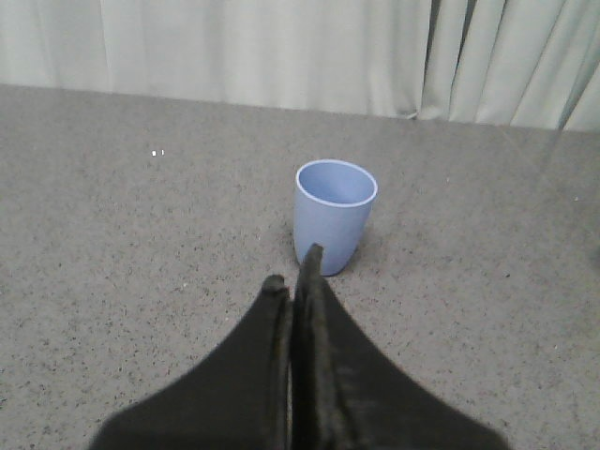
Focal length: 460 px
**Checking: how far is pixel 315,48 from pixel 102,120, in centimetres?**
34.7 centimetres

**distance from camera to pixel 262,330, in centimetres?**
9.1 centimetres

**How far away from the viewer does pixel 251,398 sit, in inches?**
2.6 inches

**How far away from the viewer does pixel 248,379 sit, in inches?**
2.8 inches

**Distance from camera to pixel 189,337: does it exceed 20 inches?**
No

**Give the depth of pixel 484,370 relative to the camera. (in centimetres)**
41.3 centimetres

